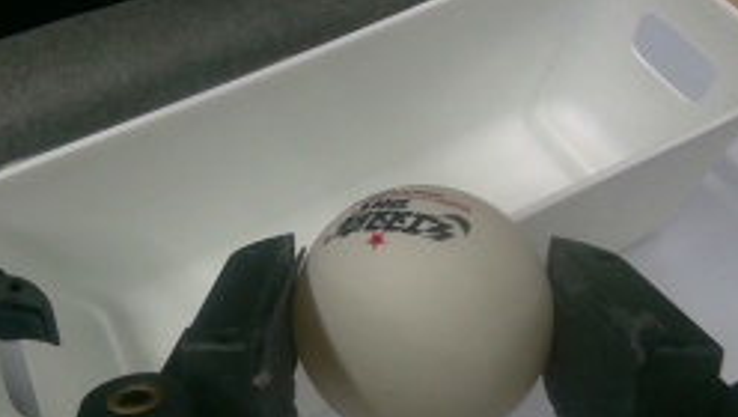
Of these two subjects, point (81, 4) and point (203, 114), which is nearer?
point (203, 114)

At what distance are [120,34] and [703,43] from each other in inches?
48.50

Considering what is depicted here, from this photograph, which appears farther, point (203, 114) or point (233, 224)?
point (233, 224)

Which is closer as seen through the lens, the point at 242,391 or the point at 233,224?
the point at 242,391

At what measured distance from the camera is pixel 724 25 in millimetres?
242

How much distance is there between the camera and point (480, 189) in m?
0.312

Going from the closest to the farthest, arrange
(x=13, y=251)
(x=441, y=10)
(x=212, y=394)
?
(x=212, y=394), (x=13, y=251), (x=441, y=10)

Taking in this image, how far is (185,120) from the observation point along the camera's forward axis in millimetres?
225

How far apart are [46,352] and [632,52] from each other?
0.861 feet

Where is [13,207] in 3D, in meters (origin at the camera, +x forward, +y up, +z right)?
(0.213, 0.000, -0.119)

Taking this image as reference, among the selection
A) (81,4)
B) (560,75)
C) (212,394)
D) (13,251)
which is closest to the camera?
(212,394)

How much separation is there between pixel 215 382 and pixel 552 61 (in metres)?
0.276

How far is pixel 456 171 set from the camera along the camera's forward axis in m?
0.318

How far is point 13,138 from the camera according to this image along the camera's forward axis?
3.741ft

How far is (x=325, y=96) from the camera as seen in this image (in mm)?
255

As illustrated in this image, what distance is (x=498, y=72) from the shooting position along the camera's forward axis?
30.5 cm

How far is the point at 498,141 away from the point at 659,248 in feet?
0.297

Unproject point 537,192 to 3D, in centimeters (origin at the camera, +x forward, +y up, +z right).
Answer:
(31.0, 0.7, 8.0)

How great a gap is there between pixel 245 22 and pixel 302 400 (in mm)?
1183

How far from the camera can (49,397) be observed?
20.0 cm

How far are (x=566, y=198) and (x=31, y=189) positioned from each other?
17.3 cm

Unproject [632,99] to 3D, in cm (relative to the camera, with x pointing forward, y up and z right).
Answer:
(29.4, 4.8, 11.7)

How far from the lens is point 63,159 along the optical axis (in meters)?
0.210
